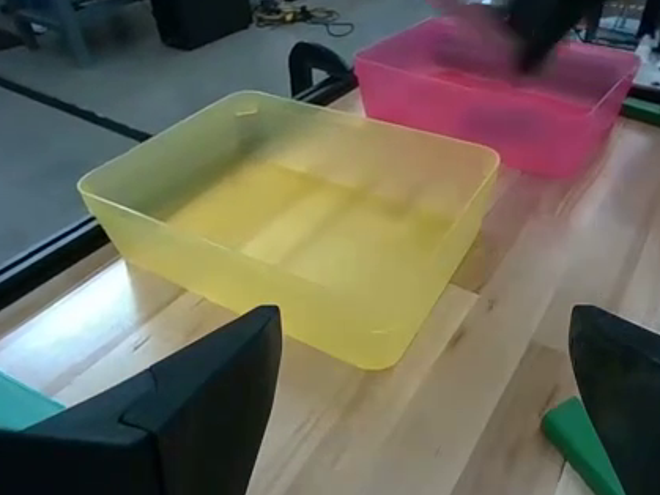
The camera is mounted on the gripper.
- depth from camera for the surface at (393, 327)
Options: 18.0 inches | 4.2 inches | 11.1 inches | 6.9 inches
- 11.1 inches
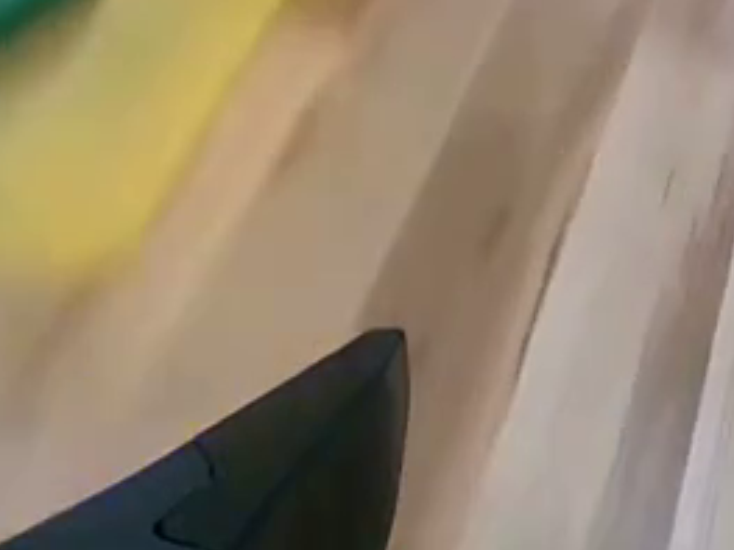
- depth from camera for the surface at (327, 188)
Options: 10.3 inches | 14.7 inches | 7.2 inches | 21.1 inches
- 10.3 inches
